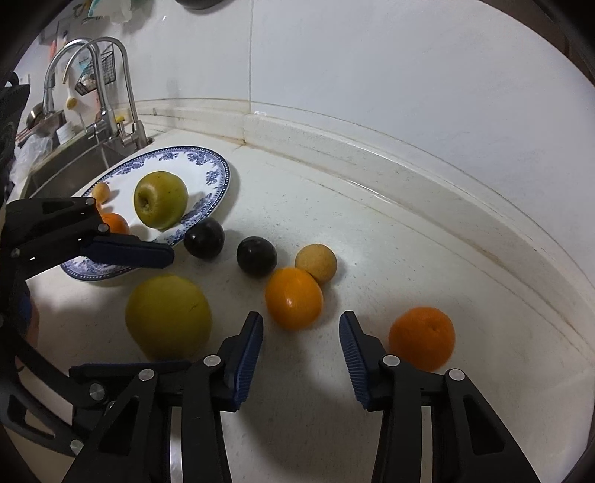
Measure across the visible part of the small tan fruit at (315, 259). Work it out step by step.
Real span: about 2.6 cm
Endpoints: (301, 249), (334, 273)
Span in the image = sqrt((334 - 301)^2 + (273 - 249)^2) = 41 px
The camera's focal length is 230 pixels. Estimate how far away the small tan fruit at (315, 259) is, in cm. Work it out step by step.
Distance = focal length * real span / span in the image = 230 * 2.6 / 41 = 14.6 cm
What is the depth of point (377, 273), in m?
0.17
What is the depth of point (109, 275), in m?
0.13
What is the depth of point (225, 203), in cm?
20.6
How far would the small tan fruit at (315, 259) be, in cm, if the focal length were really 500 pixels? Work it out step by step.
Distance = focal length * real span / span in the image = 500 * 2.6 / 41 = 31.7 cm
